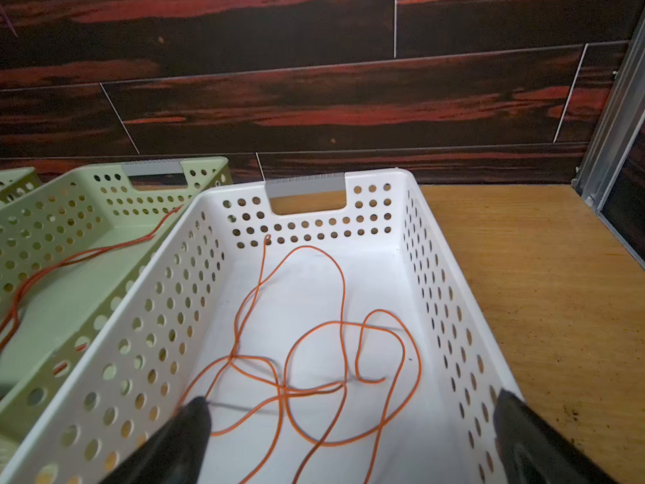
(1) Does the white perforated plastic basket at <432, 275> sit beyond the 300 mm mark from the camera?
Solution: Nope
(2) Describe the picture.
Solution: A white perforated basket holding tangled orange cord sits on a wooden surface beside green baskets, with a dark wood-grain wall behind and blurry dark gripper tips at the bottom.
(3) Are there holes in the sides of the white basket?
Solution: Yes, its sides are covered in rows of holes.
(4) Looking at this photo, would you say point <472, 337> is nearer to the camera than point <74, 299>?
Solution: Yep
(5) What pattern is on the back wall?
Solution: It has dark panels with reddish wood-grain streaks, separated by thin light lines.
